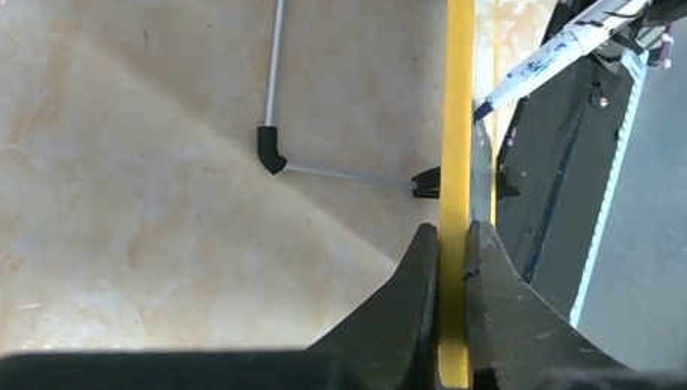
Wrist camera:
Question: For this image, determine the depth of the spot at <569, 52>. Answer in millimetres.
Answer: I'd say 168 millimetres.

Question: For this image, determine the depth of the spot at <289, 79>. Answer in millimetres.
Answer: I'd say 368 millimetres.

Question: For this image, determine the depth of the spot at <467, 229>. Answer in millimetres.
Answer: I'd say 132 millimetres.

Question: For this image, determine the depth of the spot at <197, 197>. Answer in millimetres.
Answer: I'd say 334 millimetres.

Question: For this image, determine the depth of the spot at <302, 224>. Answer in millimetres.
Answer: I'd say 365 millimetres.

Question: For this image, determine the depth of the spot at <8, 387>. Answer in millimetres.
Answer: I'd say 39 millimetres.

